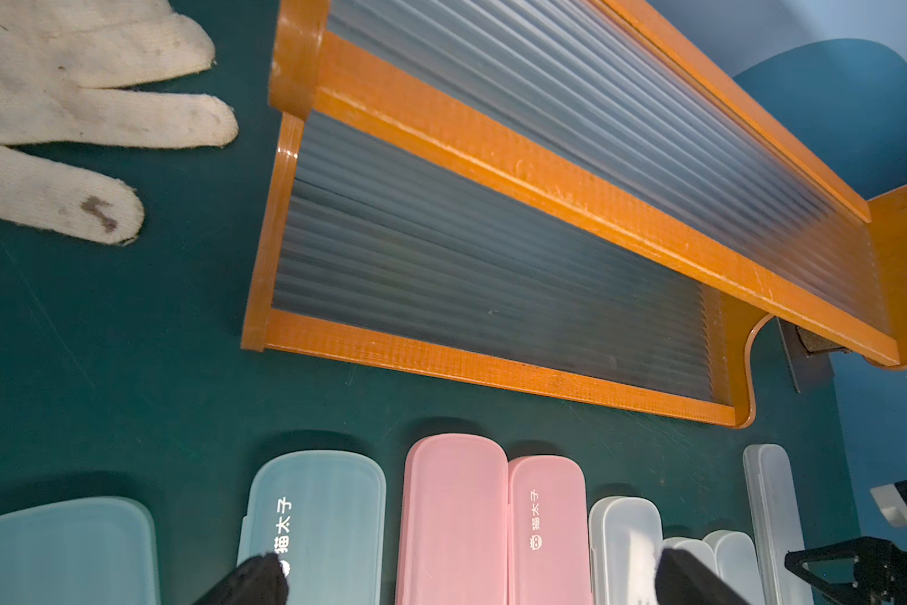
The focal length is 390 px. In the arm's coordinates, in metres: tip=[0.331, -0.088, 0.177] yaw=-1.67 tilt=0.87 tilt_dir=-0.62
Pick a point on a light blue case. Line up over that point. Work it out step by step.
Light blue case: at (317, 493)
Where the gripper would land: (339, 494)
Gap right in the picture ≈ -0.011 m
Gap up in the picture ≈ 0.001 m
Picture right, in the arm's axes = (cos(yaw), sin(yaw)) = (cos(-1.67), sin(-1.67)) = (-0.099, -0.995)
Picture up, in the arm's axes = (-sin(yaw), cos(yaw)) = (0.995, -0.099)
Move = gap right × picture right + gap up × picture up = -0.011 × (-0.099, -0.995) + 0.001 × (0.995, -0.099) = (0.002, 0.011) m
New position = tip + move = (0.331, -0.088) + (0.002, 0.011) = (0.333, -0.077) m
Distance to move = √(0.002² + 0.011²) = 0.011 m
Lined up already (within 0.02 m)? 0.011 < 0.02, so yes
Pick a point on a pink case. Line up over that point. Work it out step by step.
Pink case: at (549, 536)
Where the gripper would land: (339, 494)
Gap right in the picture ≈ 0.154 m
Gap up in the picture ≈ -0.037 m
Picture right, in the arm's axes = (cos(yaw), sin(yaw)) = (cos(-1.67), sin(-1.67)) = (-0.099, -0.995)
Picture up, in the arm's axes = (-sin(yaw), cos(yaw)) = (0.995, -0.099)
Move = gap right × picture right + gap up × picture up = 0.154 × (-0.099, -0.995) + (-0.037) × (0.995, -0.099) = (-0.052, -0.150) m
New position = tip + move = (0.331, -0.088) + (-0.052, -0.150) = (0.279, -0.238) m
Distance to move = √((-0.052)² + (-0.150)²) = 0.159 m
Lined up already (within 0.02 m)? 0.159 ≥ 0.02, so no
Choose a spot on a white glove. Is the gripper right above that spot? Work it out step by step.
White glove: at (32, 44)
Where the gripper would land: (339, 494)
Gap right in the picture ≈ -0.165 m
Gap up in the picture ≈ 0.211 m
Picture right, in the arm's axes = (cos(yaw), sin(yaw)) = (cos(-1.67), sin(-1.67)) = (-0.099, -0.995)
Picture up, in the arm's axes = (-sin(yaw), cos(yaw)) = (0.995, -0.099)
Move = gap right × picture right + gap up × picture up = -0.165 × (-0.099, -0.995) + 0.211 × (0.995, -0.099) = (0.226, 0.143) m
New position = tip + move = (0.331, -0.088) + (0.226, 0.143) = (0.557, 0.055) m
Distance to move = √(0.226² + 0.143²) = 0.267 m
Lined up (within 0.02 m)? 0.267 ≥ 0.02, so no
